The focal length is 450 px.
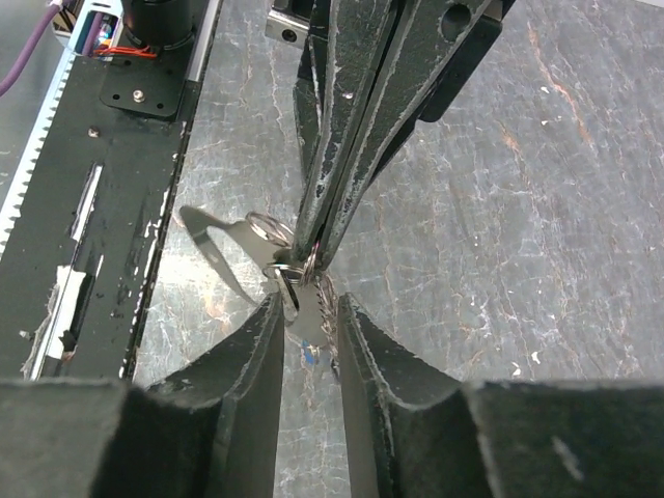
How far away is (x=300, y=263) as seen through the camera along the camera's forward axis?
0.146m

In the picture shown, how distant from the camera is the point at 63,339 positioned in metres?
0.341

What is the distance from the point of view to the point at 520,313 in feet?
1.423

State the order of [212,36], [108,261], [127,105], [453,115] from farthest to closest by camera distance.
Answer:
[453,115]
[212,36]
[127,105]
[108,261]

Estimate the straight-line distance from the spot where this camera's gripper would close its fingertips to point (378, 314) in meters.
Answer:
0.262

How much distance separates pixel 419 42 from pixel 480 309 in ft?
1.127

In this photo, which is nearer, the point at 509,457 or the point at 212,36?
the point at 509,457

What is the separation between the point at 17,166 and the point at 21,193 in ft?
0.086

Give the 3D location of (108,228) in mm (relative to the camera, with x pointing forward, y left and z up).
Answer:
(375, 191, 17)

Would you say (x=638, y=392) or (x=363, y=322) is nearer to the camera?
(x=638, y=392)

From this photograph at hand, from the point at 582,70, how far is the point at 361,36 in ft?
1.810

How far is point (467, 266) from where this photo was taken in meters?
0.438

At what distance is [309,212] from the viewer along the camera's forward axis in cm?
13.7

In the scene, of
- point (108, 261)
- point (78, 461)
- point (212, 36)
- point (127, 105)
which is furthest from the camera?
point (212, 36)

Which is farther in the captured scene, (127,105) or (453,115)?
(453,115)

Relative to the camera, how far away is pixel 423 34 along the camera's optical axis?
0.123 metres

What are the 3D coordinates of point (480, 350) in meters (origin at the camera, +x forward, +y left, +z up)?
(0.414, -0.136, -0.092)

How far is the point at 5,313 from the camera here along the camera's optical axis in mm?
335

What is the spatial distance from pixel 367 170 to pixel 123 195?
12.57 inches

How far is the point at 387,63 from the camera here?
12.6 centimetres

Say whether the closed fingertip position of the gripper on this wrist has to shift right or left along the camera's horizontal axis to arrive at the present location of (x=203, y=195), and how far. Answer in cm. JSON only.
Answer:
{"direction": "left", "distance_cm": 11.0}

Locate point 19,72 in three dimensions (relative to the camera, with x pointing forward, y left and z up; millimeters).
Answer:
(378, 273, 155)

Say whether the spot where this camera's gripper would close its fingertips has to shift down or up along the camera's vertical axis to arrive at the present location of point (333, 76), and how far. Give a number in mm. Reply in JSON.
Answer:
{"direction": "up", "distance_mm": 66}

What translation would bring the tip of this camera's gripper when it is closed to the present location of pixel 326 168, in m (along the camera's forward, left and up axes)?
(-0.016, -0.005, 0.041)

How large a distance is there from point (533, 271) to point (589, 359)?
0.097 m

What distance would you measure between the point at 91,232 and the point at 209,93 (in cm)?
17.5

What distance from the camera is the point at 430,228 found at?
0.442m
